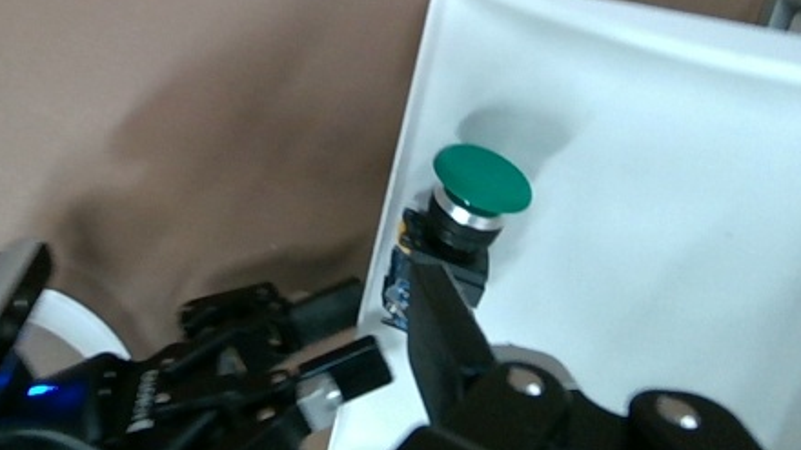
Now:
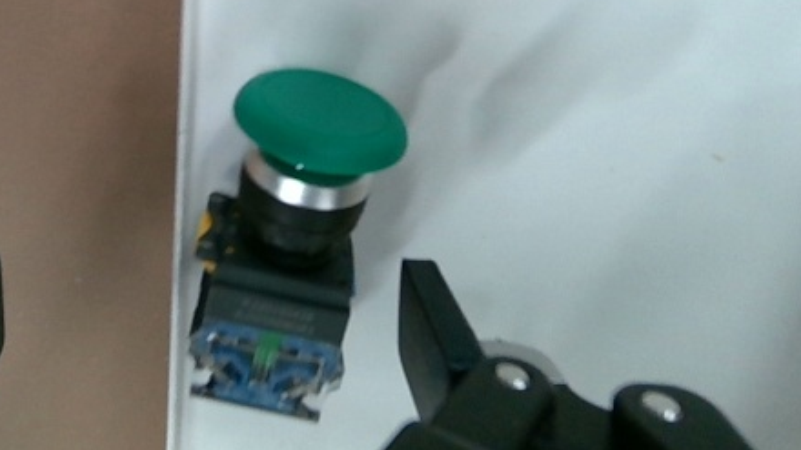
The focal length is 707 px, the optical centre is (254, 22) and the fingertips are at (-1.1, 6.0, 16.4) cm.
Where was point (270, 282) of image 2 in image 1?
[438, 264]
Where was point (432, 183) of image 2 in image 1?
[542, 222]
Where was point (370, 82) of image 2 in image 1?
[513, 159]
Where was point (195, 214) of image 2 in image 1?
[395, 217]
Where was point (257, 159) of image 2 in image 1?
[441, 192]
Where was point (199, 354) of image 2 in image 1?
[389, 299]
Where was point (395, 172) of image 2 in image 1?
[521, 214]
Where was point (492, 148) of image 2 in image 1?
[583, 209]
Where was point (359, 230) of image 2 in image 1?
[495, 244]
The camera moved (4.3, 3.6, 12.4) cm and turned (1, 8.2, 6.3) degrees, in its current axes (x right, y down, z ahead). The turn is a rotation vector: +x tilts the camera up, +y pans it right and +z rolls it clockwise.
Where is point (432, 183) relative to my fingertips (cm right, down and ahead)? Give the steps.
Match in image 1: (542, 222)
Lens distortion: small, but the parallax is too slight for a reliable depth
Estimated depth ≈ 18.8 cm
Right of the camera = (x − centre x) × depth ÷ focal length = (432 − 254) × 18.8 ÷ 707 = 4.7 cm
Down from the camera = (y − centre y) × depth ÷ focal length = (183 − 22) × 18.8 ÷ 707 = 4.3 cm
From the fingertips = (right, down, depth) − fingertips = (4.7, 4.3, 18.8) − (-1.1, 6.0, 16.4) = (5.8, -1.7, 2.4) cm
Would closing now pinch that exact spot? no
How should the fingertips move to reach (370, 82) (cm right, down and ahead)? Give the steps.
Match in image 1: (513, 159)
Lens distortion: small
Without the rotation = (513, 159) rotated by (-1, -8.2, -6.3) degrees = (417, 143)
Shift in y = 143 − 82 = 61 px
Pixels from centre = 143 − 22 = 121 px
Depth = (focal length × move down − pixels from centre × move ahead) ÷ shift = (707 × 3.6 − 121 × 12.4) ÷ 61 = (2545.2 − 1500.4) ÷ 61 = 1044.8 ÷ 61 = 17.1 cm
Right of the camera = (x − centre x) × depth ÷ focal length = (370 − 254) × 17.1 ÷ 707 = 2.8 cm
Down from the camera = (y − centre y) × depth ÷ focal length = (82 − 22) × 17.1 ÷ 707 = 1.5 cm
From the fingertips = (right, down, depth) − fingertips = (2.8, 1.5, 17.1) − (-1.1, 6.0, 16.4) = (3.9, -4.5, 0.7) cm
Would closing now pinch that exact spot? no
